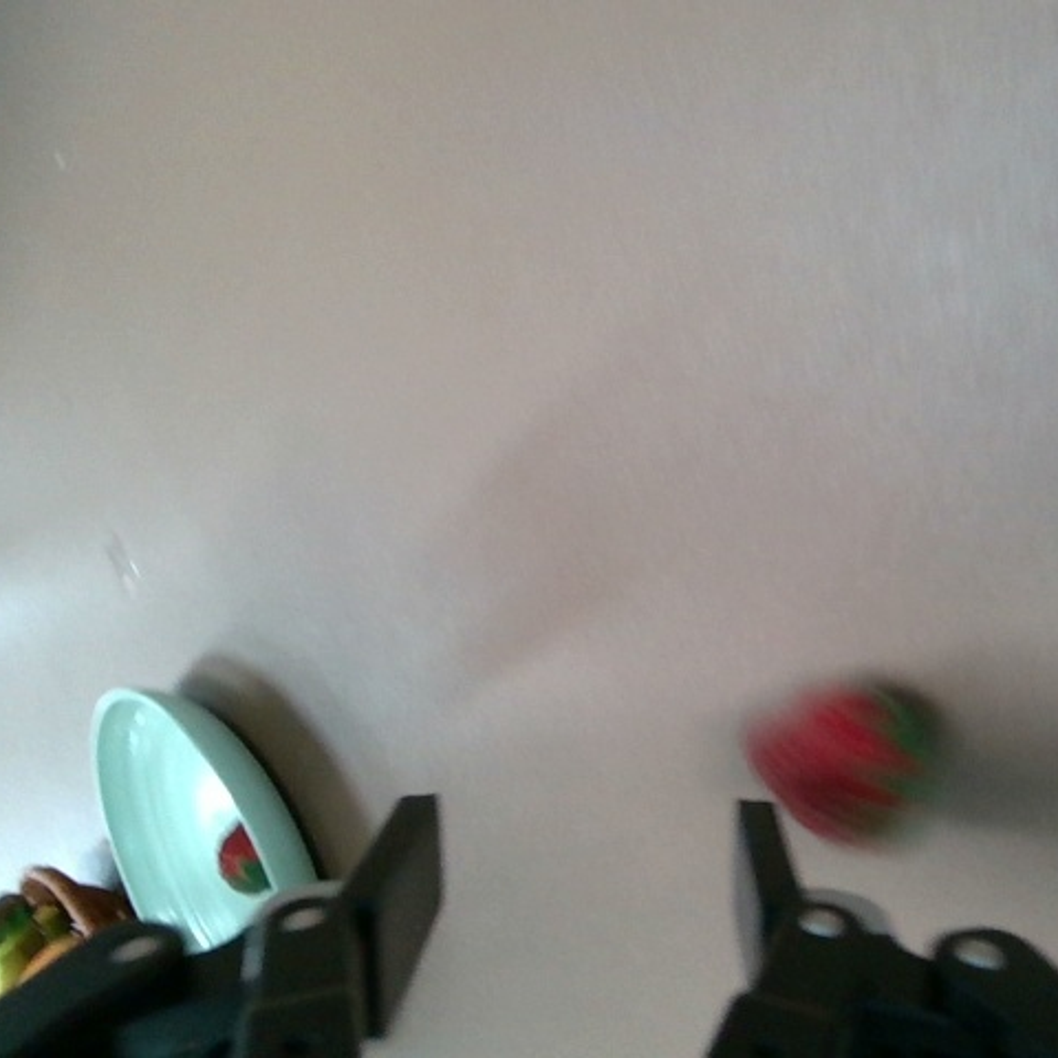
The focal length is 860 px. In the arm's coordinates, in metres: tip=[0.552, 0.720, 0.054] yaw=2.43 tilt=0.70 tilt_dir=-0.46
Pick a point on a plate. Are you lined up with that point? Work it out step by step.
Plate: at (184, 783)
Where the gripper would land if it went straight down: (749, 727)
Offset right in the image ≈ -0.323 m
Offset up in the image ≈ -0.134 m
Image right, in the arm's axes = (cos(yaw), sin(yaw)) = (cos(2.43), sin(2.43)) = (-0.757, 0.653)
Image up, in the arm's axes = (-sin(yaw), cos(yaw)) = (-0.653, -0.757)
Move = offset right × image right + offset up × image up = -0.323 × (-0.757, 0.653) + (-0.134) × (-0.653, -0.757) = (0.332, -0.109) m
Goal = tip + move = (0.552, 0.720) + (0.332, -0.109) = (0.884, 0.611) m
Length of the move = √(0.332² + (-0.109)²) = 0.349 m
Lined up (within 0.02 m)? 0.349 ≥ 0.02, so no
